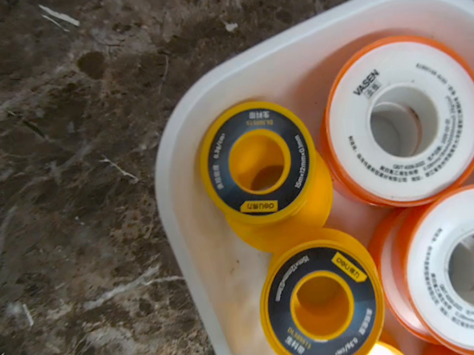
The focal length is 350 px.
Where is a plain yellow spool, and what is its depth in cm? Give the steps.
Position in the image: (262, 166)
Edge pixels: (213, 202), (314, 146)
Size in the image = √((314 − 213)² + (202 − 146)²) = 115 px
Actual size ≈ 5.3 cm
Distance from the camera = focal length × actual size ÷ size in the image = 350 × 5.3 ÷ 115 = 16.1 cm
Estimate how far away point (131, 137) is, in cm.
20.8
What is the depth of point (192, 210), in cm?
15.8
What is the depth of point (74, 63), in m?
0.210
